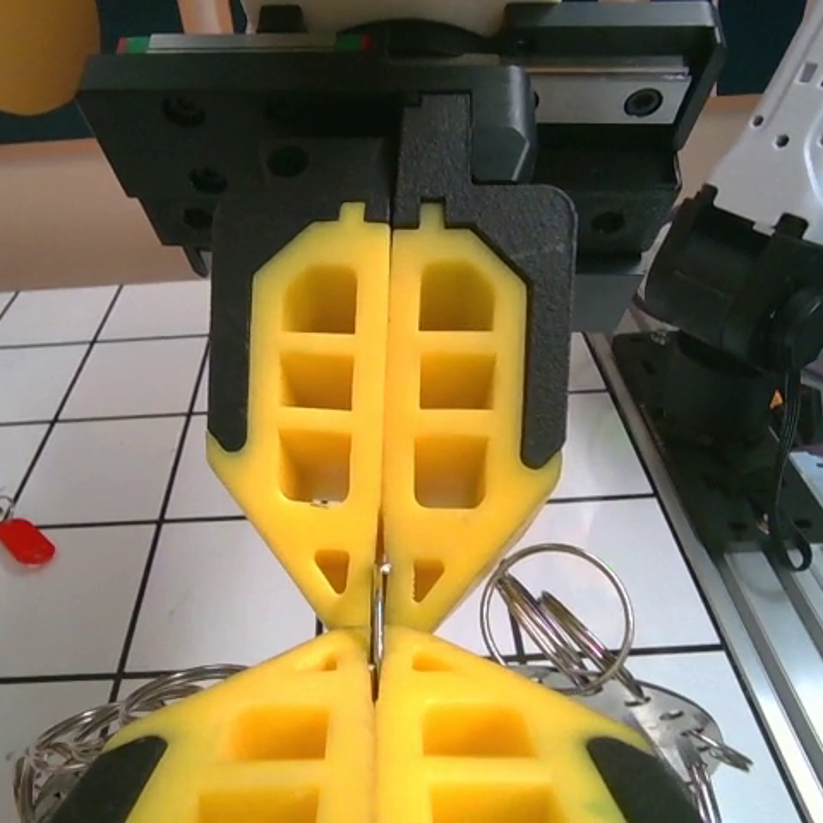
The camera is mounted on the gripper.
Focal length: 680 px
How big is the sideways gap from the hand to the keys at (x=23, y=542), and which way? A rough figure will do. For the fingers to line up with the keys at (x=23, y=542), the hand should shift 21 cm left.
From where this photo was taken, how far away is the keys at (x=23, y=542)? A rough figure will do. The keys at (x=23, y=542) has a depth from the camera of 40 cm.
